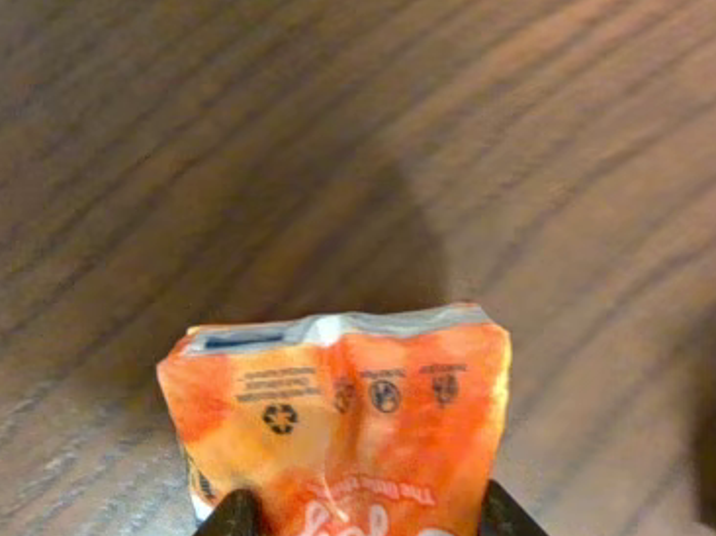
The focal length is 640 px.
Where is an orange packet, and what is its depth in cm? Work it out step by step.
Position in the image: (337, 409)
Endpoints: (189, 484), (485, 482)
Size in pixels = √((485 − 189)² + (484 − 482)²) = 296 px
True size ≈ 4.0 cm
Distance from the camera = focal length × true size ÷ size in pixels = 640 × 4.0 ÷ 296 = 8.6 cm
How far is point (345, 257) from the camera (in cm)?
11.6
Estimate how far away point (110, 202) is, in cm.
10.9
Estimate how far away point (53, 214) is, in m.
0.11
